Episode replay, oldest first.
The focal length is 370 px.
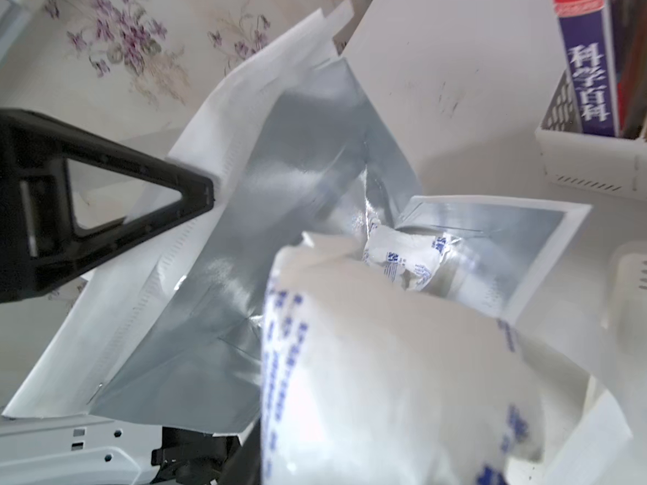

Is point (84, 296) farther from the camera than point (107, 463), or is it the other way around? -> Point (107, 463).
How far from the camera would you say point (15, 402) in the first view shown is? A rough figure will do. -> 18 centimeters.
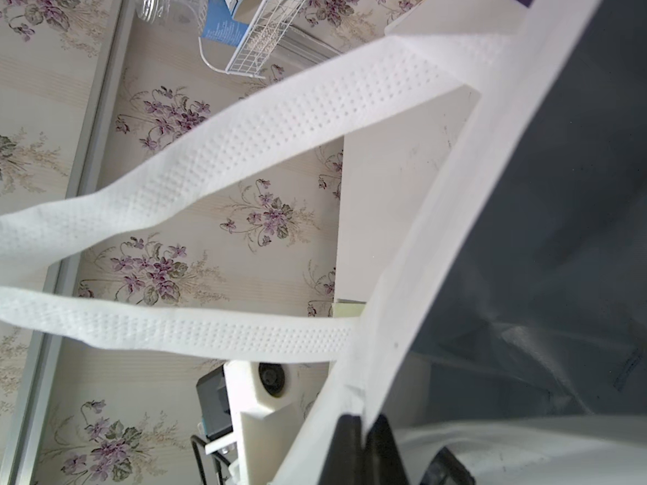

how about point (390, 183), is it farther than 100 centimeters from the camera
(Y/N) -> N.
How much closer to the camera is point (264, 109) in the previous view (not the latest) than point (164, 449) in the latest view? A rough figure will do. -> 36 centimeters.
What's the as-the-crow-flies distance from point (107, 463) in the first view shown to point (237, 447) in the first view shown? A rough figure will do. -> 34 centimeters.
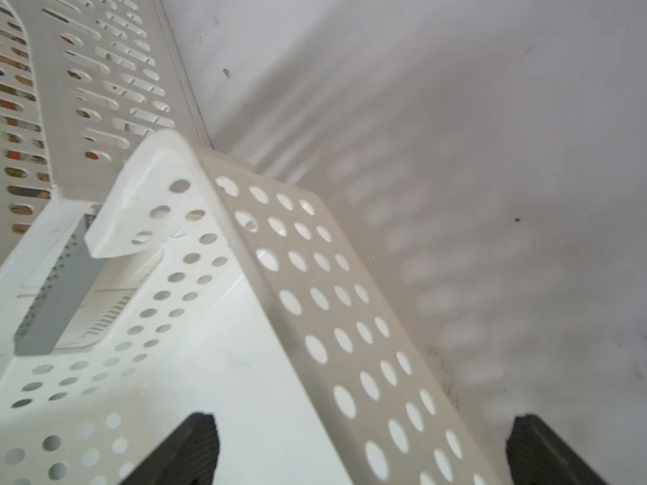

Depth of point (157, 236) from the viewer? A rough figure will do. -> 16 centimeters.
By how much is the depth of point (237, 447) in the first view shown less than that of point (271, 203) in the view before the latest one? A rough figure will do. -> 58 centimeters.
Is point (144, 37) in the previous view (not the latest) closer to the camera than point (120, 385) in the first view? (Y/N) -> N.
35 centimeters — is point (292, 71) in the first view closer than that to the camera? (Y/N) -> Y.
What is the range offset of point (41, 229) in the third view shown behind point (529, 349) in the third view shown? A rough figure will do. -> 4 centimeters.
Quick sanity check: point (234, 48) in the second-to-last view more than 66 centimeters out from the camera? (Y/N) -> N.
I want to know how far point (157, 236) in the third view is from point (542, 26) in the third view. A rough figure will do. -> 17 centimeters.
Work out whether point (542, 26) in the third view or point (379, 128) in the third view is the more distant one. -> Point (379, 128) in the third view.
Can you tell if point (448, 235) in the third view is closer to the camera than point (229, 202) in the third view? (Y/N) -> N.
